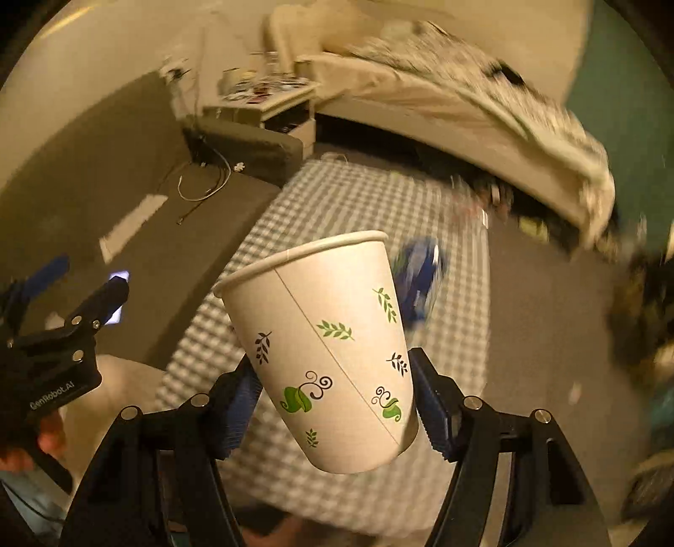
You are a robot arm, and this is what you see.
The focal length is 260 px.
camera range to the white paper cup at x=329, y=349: 76mm
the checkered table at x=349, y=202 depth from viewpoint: 443mm
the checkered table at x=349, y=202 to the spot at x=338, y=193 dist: 30mm
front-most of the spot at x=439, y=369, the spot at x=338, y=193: the spot at x=439, y=369
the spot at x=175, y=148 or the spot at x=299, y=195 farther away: the spot at x=175, y=148
